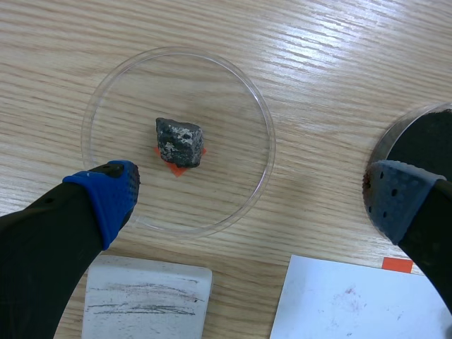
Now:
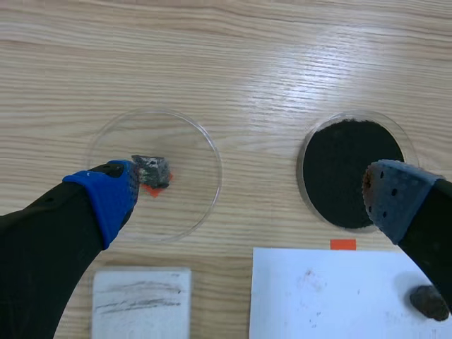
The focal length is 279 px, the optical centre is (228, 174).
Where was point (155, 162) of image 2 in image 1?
[190, 137]
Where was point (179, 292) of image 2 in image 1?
[196, 300]
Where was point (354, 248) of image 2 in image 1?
[409, 270]
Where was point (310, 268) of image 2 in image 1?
[352, 285]
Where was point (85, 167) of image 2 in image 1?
[88, 121]
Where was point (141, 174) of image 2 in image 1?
[167, 150]
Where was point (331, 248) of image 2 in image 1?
[383, 266]
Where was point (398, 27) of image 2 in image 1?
out of view
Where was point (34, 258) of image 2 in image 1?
on the gripper
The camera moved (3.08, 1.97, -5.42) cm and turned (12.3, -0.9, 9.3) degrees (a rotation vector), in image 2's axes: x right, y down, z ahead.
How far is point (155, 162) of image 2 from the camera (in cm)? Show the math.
Match in image 1: (190, 137)
Lens distortion: small
Without the rotation = (190, 137) rotated by (-12.3, 0.9, -9.3) degrees = (194, 203)
Parallax in y = 203 - 162 = 41 px
Pixels from centre = 203 - 174 = 29 px
Depth = (focal length × move down - pixels from centre × move ahead) / parallax = (279 × 1.97 - 29 × (-5.42)) / 41 = (549.63 - (-157.18)) / 41 = 706.81 / 41 = 17.2 cm
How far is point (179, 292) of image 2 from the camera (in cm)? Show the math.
Match in image 1: (196, 300)
Lens distortion: small
Without the rotation = (196, 300) rotated by (-12.3, 0.9, -9.3) degrees = (225, 385)
Parallax in y = 385 - 292 = 93 px
Pixels from centre = 385 - 174 = 211 px
Depth = (focal length × move down - pixels from centre × move ahead) / parallax = (279 × 1.97 - 211 × (-5.42)) / 93 = (549.63 - (-1143.62)) / 93 = 1693.25 / 93 = 18.2 cm
